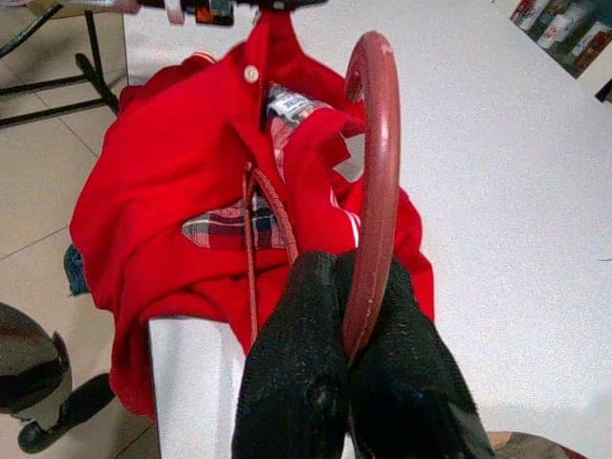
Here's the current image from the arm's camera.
1. please estimate depth for the surface at [382, 316]
Give it in inches. Number only.
2.6
2. Please estimate how far the surface at [189, 99] lies from the surface at [256, 318]. Give it in inches. Number only.
7.0
3. Has the surface at [231, 132] got more than 7 inches of space between it and the camera?
yes
4. What's the distance from my viewpoint to the surface at [256, 318], in inches? Number only.
9.6
5. Okay, the surface at [285, 294] versus the surface at [96, 375]: which one's closer to the camera?
surface at [285, 294]
6. how far away is the surface at [189, 99] from the camera in this shot
Give it in inches. Number only.
11.7
7. How far does the surface at [131, 435] lie from the point of view of this shot, in inches? Number only.
30.9
8. The surface at [131, 435] and the surface at [231, 132]: distance, in inches? Number only.
30.1
